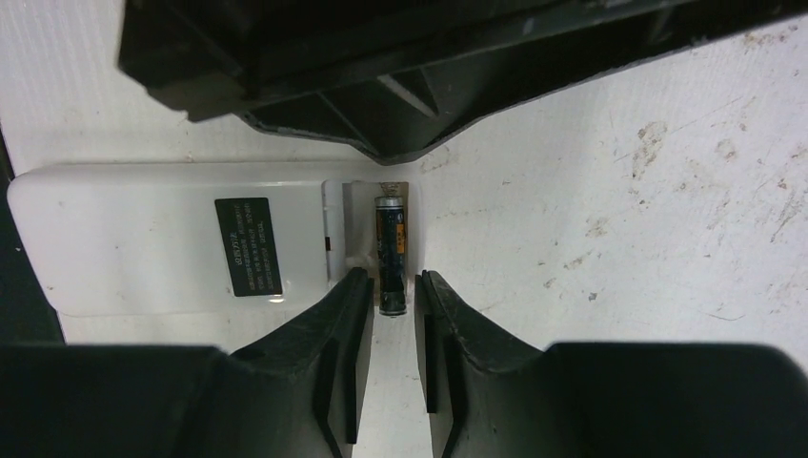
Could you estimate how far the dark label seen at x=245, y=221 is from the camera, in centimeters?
13 centimetres
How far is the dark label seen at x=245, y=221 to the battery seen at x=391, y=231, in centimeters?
5 centimetres
